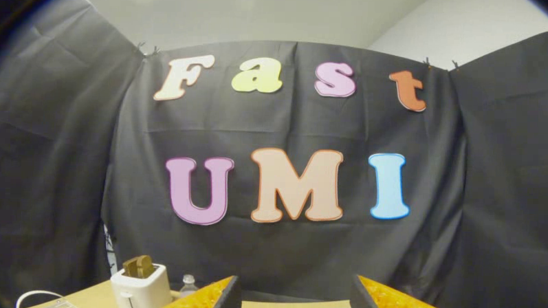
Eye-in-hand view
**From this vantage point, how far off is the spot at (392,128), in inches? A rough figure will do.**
36 inches

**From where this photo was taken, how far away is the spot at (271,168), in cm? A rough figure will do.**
90 centimetres

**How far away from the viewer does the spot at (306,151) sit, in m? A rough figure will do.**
0.92 metres

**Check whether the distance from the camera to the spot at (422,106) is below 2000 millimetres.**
Yes

